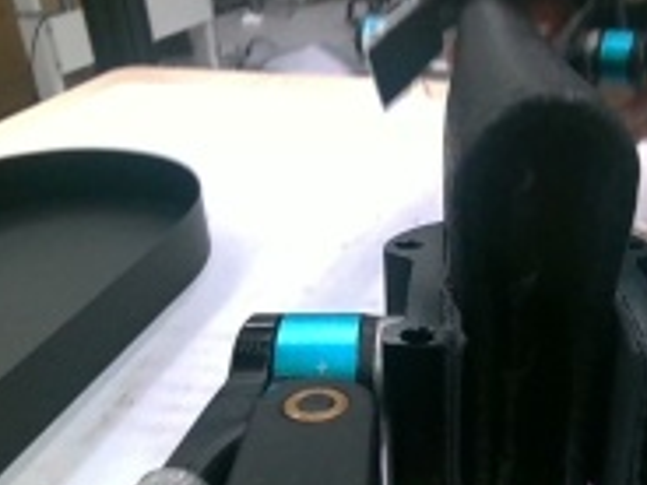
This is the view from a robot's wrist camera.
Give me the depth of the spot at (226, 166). about 49.9 centimeters
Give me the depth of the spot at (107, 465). about 25.9 centimeters
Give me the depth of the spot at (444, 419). about 8.3 centimeters
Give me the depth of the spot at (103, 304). about 30.1 centimeters
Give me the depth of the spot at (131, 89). about 68.8 centimeters
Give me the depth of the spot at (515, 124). about 7.6 centimeters
